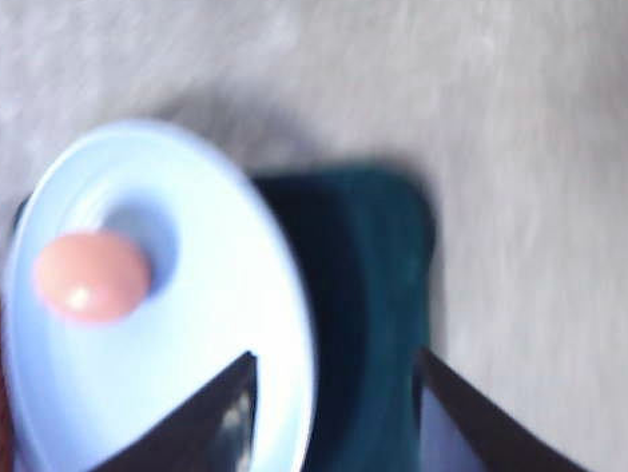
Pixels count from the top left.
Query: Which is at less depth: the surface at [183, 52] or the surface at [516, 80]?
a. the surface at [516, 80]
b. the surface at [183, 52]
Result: a
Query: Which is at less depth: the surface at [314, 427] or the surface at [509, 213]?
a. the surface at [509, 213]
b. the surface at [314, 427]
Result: a
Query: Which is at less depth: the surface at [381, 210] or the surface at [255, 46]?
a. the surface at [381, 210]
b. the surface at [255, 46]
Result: a
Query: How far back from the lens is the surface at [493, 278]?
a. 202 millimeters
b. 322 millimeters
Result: a
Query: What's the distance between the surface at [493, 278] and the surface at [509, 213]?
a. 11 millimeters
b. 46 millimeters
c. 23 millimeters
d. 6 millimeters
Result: c
